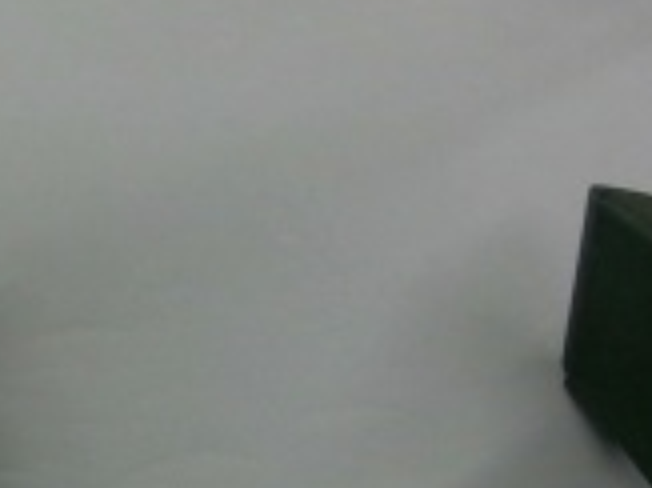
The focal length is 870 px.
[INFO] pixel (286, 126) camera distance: 127 millimeters.
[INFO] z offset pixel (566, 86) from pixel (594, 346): 44 millimeters.
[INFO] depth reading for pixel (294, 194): 120 millimeters.
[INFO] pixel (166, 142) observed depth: 122 millimeters.
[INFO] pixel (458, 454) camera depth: 103 millimeters.
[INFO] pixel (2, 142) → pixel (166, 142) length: 23 millimeters.
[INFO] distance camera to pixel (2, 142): 117 millimeters.
